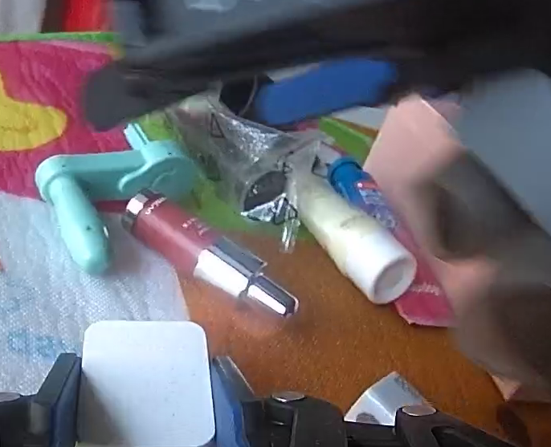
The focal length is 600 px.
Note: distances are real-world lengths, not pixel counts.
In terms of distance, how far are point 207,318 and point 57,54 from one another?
249 millimetres

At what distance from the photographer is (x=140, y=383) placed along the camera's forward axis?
0.435 ft

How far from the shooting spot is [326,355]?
0.226m

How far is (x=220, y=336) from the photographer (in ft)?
0.688

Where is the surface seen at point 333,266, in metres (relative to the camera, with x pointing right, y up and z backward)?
(0.028, -0.020, -0.284)

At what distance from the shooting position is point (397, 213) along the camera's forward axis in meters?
0.355

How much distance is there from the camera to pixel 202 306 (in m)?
0.220

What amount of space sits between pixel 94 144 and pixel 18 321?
13.7 centimetres

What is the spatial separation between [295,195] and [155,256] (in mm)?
88

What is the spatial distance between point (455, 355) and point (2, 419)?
21.4cm

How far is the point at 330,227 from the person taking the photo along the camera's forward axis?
0.905 feet

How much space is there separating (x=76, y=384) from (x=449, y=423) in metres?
0.080

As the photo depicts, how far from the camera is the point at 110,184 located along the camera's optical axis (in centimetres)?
23.6

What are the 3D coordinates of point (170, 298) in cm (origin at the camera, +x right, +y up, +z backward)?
(-3.8, -2.7, -21.6)

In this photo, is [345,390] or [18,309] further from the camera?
[345,390]

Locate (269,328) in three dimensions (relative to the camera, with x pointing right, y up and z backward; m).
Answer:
(-0.002, -0.039, -0.225)

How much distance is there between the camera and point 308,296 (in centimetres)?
25.4

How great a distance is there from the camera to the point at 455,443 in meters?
0.090

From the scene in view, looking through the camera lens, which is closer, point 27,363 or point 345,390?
point 27,363

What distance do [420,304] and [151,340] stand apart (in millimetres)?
166
